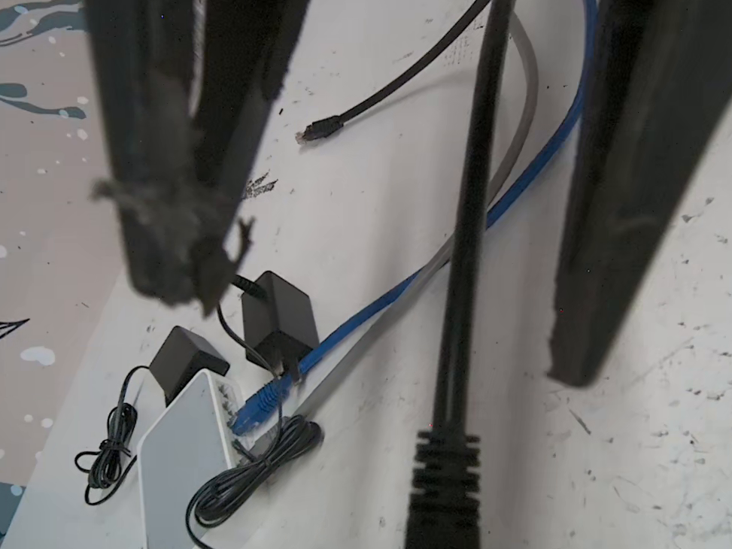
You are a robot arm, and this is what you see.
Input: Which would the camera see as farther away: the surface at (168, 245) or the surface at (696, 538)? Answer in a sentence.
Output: Between the surface at (168, 245) and the surface at (696, 538), the more distant from the lens is the surface at (696, 538).
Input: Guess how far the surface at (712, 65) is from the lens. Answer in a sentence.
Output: The z-distance from the camera to the surface at (712, 65) is 48mm.
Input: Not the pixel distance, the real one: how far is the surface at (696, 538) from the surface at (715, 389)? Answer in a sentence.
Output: The estimated distance from the surface at (715, 389) to the surface at (696, 538) is 45mm.
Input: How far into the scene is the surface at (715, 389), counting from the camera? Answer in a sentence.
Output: The depth of the surface at (715, 389) is 152mm.
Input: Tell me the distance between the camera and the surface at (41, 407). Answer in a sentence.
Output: The photo places the surface at (41, 407) at a depth of 545mm.
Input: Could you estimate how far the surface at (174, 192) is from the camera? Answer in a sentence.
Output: The camera sees the surface at (174, 192) at a depth of 68mm.
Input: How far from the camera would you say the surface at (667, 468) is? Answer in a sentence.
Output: The surface at (667, 468) appears at a camera distance of 151mm.
